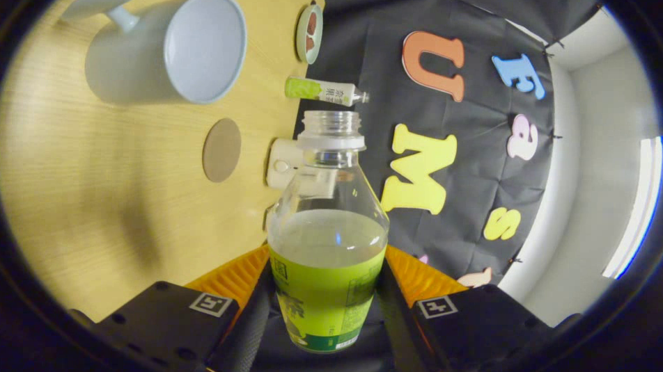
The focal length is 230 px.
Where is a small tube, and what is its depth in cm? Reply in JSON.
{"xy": [324, 90], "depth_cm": 50.5}
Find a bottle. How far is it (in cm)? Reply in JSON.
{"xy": [327, 236], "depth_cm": 9.6}
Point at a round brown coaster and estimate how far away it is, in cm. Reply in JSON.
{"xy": [221, 149], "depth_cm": 33.1}
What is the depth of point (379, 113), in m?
0.751
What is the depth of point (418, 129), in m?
0.766
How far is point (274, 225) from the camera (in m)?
0.107
